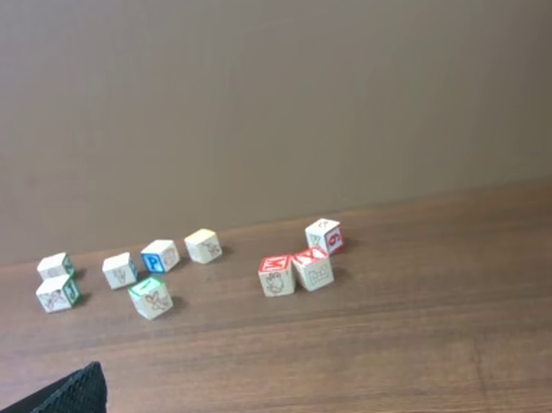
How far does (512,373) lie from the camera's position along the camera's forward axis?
305 millimetres

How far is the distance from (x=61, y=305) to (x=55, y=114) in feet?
0.803

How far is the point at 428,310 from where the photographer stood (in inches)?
15.41

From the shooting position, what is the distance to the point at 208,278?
0.546 meters

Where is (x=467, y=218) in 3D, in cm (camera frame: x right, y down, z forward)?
(22.3, 1.3, 52.1)

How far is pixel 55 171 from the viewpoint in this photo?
668 millimetres

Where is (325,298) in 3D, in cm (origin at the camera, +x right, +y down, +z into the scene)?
(4.8, 8.9, 44.9)

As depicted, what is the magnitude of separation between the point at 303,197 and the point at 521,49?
32.1cm

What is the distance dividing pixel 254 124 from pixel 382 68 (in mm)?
172

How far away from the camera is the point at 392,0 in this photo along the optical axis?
1.701 feet

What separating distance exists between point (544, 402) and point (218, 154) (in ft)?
1.530

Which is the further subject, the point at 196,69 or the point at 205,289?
the point at 196,69

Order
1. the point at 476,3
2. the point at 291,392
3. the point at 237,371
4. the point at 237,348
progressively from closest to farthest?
the point at 291,392 → the point at 237,371 → the point at 237,348 → the point at 476,3

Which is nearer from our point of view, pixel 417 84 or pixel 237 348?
pixel 237 348

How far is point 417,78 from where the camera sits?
1.797 ft

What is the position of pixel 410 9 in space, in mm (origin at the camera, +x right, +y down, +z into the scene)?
(152, -223, 520)

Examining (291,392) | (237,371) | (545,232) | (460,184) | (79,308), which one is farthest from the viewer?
(460,184)

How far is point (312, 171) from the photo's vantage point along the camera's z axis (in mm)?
615

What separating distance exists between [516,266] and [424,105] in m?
0.236

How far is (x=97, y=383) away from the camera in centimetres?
9.6

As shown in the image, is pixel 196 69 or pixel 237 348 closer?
pixel 237 348

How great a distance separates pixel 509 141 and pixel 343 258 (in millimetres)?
264

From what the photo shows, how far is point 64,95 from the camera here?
0.622 metres
